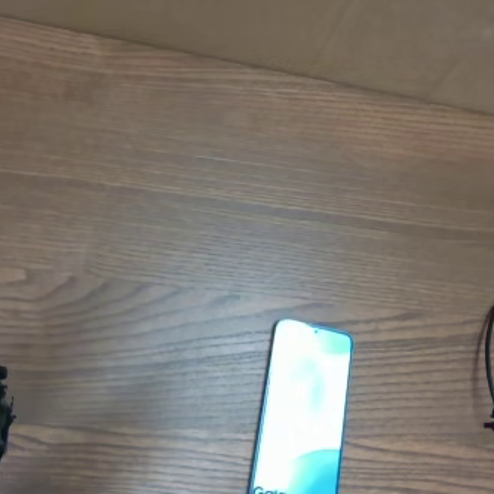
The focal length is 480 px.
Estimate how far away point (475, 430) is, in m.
0.458
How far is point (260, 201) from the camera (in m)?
0.483
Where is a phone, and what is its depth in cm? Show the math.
Pixel: (297, 454)
Endpoints: (262, 405), (345, 415)
Size in pixels = sqrt((345 - 262)^2 + (415 - 405)^2) = 84 px
True size: about 7.5 cm
Distance = focal length * true size / size in pixels = 480 * 7.5 / 84 = 42.9 cm
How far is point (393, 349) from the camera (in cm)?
46.6
